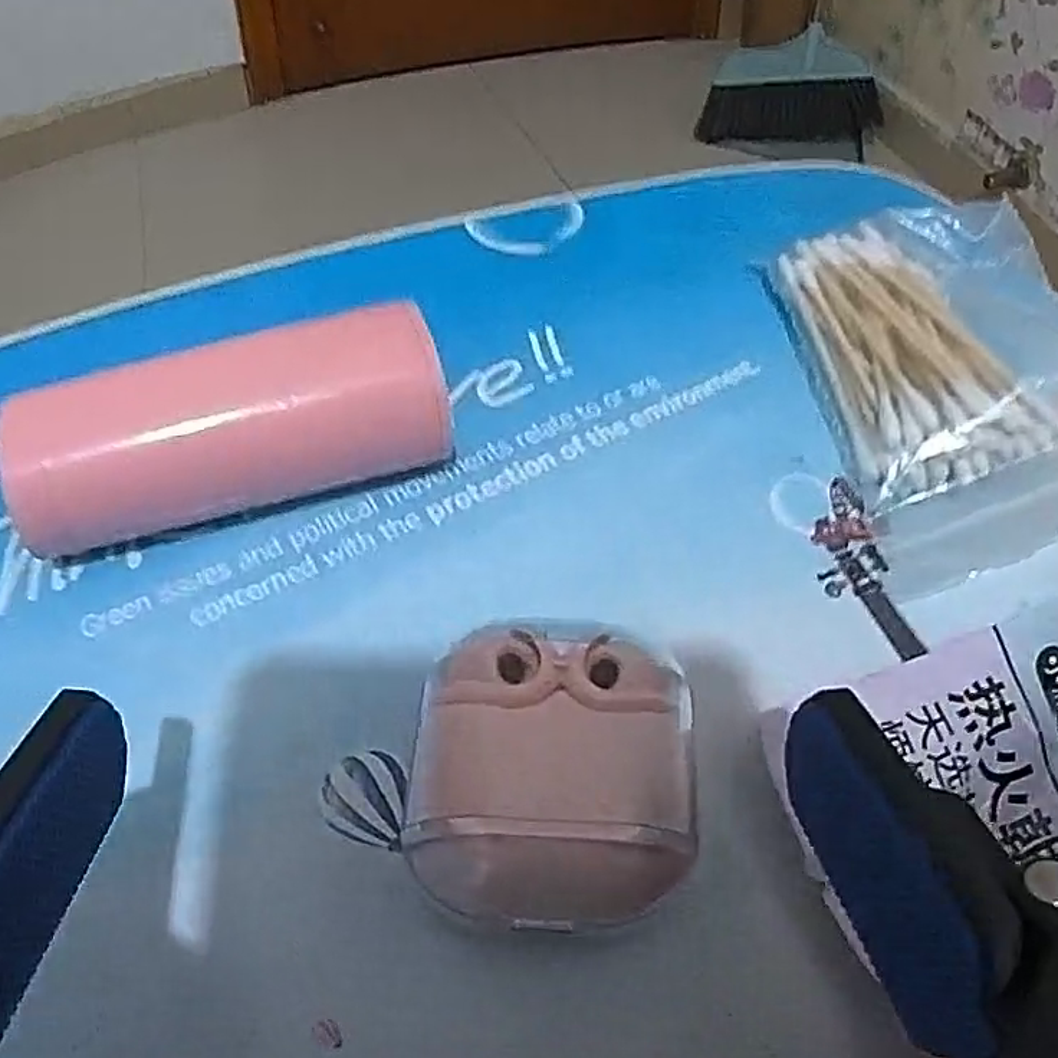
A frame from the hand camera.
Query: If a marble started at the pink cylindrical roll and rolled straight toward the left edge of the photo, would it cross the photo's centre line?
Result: no
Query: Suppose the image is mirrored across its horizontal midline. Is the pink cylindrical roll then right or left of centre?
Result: left
